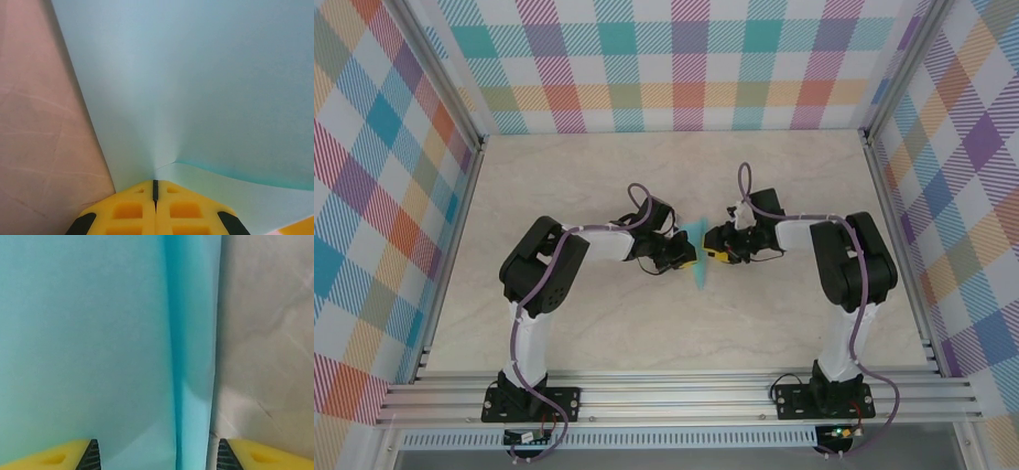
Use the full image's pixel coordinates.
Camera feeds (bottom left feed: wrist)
Question: Do you need to move left to be aligned with the long strip seen at (82,300)? Answer yes or no.
Answer: Yes

Question: How far ahead of the fingertips is the long strip seen at (82,300), measured along the gripper's pointing direction? Use cm.
Answer: 1.2 centimeters

